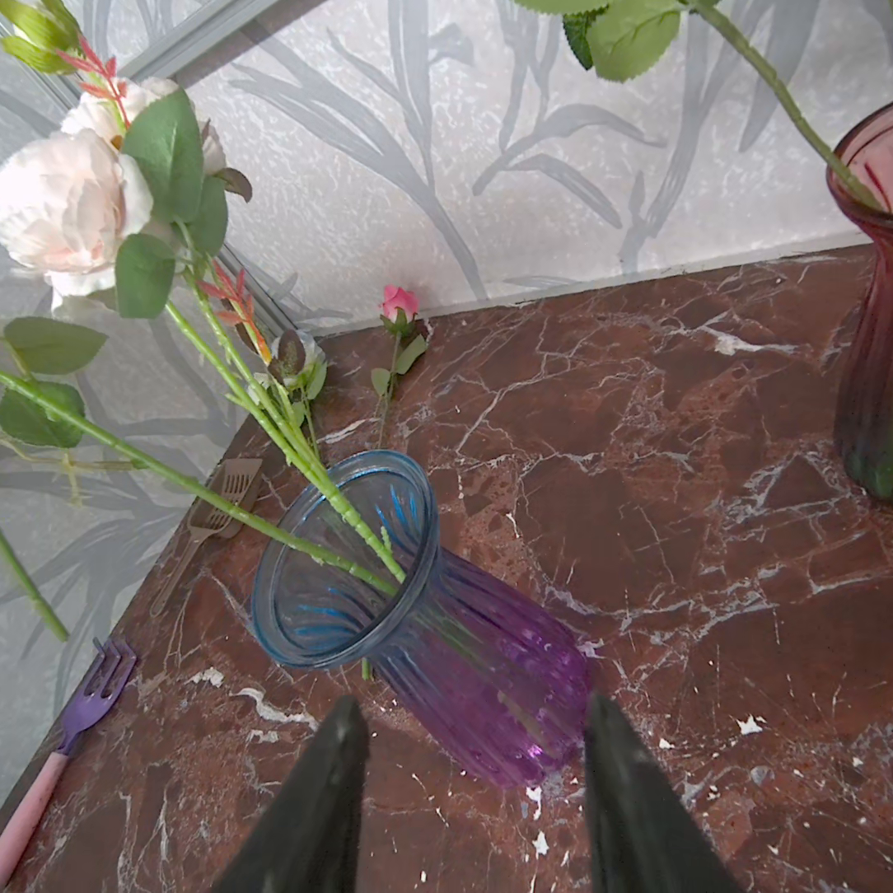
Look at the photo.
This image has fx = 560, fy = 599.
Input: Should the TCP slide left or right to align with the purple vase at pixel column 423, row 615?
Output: left
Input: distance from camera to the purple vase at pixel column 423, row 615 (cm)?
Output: 24.5
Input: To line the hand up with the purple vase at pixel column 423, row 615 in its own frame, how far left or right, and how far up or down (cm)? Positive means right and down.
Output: -1.6, 10.1
